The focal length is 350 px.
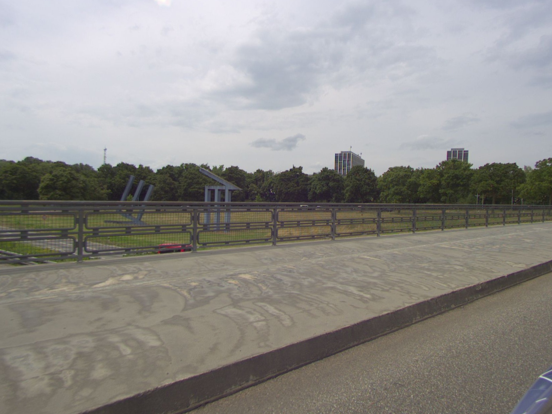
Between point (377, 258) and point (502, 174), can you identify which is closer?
point (377, 258)

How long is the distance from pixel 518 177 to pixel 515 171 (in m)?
2.26

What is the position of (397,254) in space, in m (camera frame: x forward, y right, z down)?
(8.12, 2.84, 1.05)

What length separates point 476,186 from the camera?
76.8 metres

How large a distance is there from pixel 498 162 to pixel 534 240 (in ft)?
248

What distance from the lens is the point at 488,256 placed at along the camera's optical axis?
26.9ft

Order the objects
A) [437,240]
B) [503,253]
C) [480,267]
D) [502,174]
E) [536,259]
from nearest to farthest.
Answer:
[480,267] < [536,259] < [503,253] < [437,240] < [502,174]

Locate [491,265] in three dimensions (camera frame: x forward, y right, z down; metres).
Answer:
(7.15, 4.40, 1.14)

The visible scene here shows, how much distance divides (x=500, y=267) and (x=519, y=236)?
7186 mm

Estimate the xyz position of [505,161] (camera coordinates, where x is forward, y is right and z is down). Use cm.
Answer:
(7645, 5014, -947)

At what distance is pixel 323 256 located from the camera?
7434mm

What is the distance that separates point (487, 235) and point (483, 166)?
76.0m

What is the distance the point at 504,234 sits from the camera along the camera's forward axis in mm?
13121

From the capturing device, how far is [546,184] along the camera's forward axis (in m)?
63.0

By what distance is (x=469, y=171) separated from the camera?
80.1 m

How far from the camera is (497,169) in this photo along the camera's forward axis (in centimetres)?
7396

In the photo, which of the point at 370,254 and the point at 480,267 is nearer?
the point at 480,267

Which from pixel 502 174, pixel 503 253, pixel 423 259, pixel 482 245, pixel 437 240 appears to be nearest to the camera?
pixel 423 259

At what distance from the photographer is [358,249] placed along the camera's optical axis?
28.2 feet

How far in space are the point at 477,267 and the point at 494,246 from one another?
135 inches

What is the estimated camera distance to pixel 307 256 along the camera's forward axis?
7.31 m

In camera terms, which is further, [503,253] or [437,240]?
[437,240]

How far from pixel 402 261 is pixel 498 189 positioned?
83.4 m
